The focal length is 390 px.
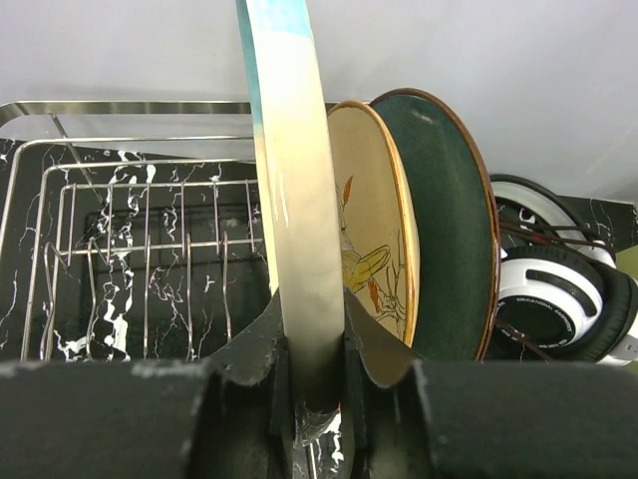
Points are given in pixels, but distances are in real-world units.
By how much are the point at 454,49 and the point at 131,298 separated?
326 millimetres

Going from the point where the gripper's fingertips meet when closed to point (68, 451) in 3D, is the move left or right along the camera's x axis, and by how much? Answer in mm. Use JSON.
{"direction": "left", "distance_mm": 18}

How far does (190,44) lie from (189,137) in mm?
82

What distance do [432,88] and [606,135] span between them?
0.619 ft

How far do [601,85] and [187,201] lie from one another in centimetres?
37.0

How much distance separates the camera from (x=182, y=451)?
33 millimetres

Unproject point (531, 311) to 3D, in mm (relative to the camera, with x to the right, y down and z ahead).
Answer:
(178, 58, 330)

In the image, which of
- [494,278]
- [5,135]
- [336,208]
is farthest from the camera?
[5,135]

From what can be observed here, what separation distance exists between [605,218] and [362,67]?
0.38 metres

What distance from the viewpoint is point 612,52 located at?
0.904 ft

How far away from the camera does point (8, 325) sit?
0.31m

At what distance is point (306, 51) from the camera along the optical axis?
8.6 centimetres

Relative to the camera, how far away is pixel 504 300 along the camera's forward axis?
33.9cm

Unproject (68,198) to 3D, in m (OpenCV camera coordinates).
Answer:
(-0.236, -0.042, 0.359)

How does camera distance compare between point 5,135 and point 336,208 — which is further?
point 5,135

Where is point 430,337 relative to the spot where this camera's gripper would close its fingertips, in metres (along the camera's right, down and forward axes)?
(0.059, 0.031, 0.060)

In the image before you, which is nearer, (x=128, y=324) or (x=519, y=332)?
(x=128, y=324)

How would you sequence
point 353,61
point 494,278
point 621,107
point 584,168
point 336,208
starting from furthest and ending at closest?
point 584,168 > point 621,107 > point 353,61 > point 494,278 > point 336,208

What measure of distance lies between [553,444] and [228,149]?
1.269 ft

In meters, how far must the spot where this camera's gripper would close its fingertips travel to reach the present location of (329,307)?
0.06

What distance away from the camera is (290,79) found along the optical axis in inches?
3.33

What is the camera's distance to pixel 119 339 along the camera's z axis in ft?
1.07

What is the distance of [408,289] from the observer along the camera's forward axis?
0.18 m

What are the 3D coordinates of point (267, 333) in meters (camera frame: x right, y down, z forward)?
(-0.014, 0.022, 0.096)

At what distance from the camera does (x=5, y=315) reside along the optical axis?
31.6 centimetres

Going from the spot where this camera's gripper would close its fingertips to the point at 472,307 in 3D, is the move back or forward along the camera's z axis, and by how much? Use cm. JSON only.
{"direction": "forward", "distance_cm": 3.2}

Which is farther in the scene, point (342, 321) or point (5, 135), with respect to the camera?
point (5, 135)
